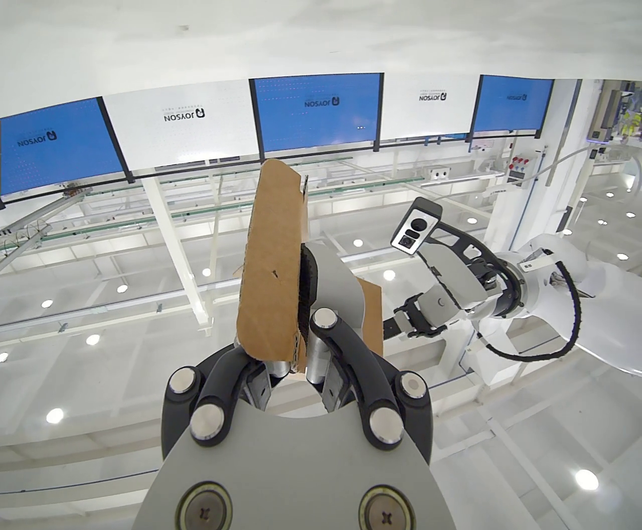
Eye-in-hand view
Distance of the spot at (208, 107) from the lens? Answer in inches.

80.8 inches

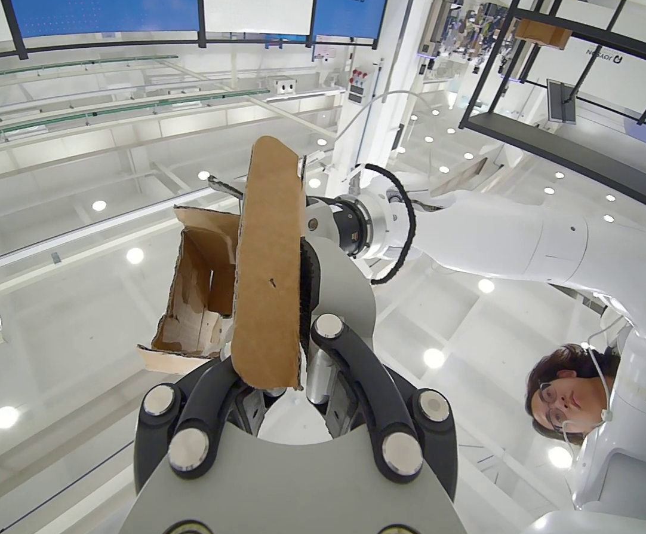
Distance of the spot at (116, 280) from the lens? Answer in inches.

132.9 inches

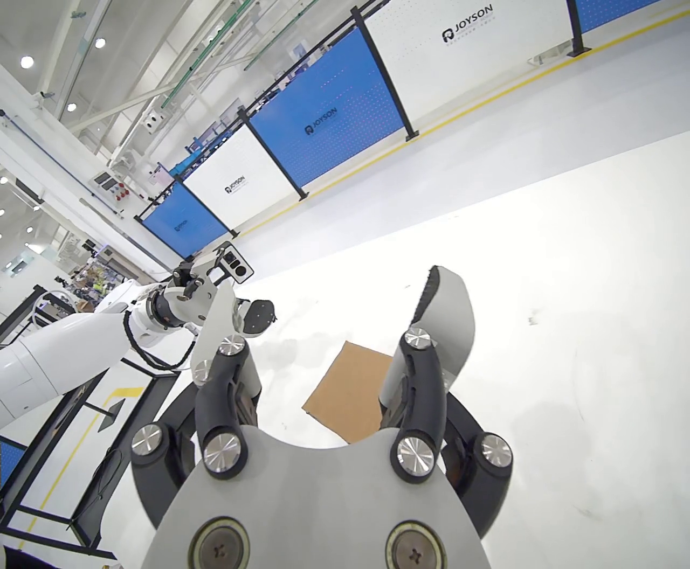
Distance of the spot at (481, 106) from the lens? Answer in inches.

85.3 inches

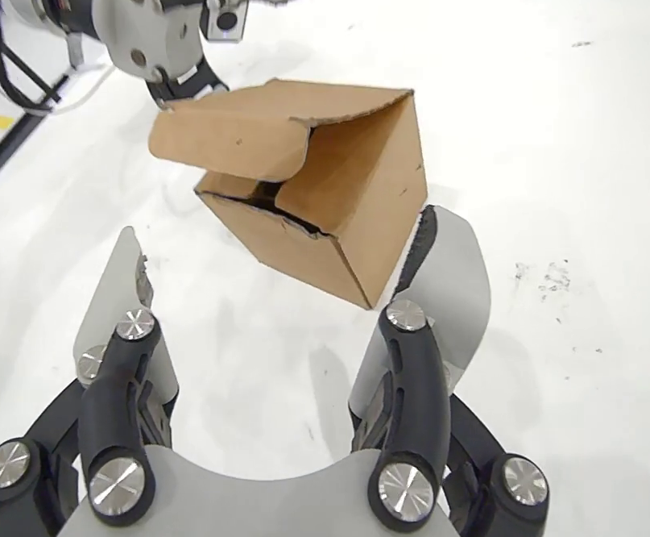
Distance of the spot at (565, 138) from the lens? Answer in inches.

9.0 inches

